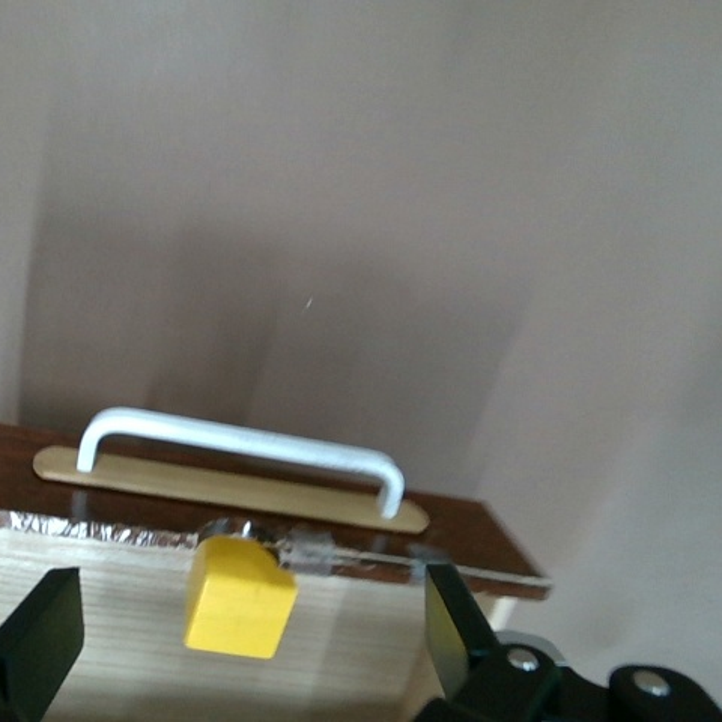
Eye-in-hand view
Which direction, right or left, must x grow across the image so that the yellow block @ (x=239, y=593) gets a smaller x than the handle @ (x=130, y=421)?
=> left
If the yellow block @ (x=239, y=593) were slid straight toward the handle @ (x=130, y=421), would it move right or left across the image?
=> left
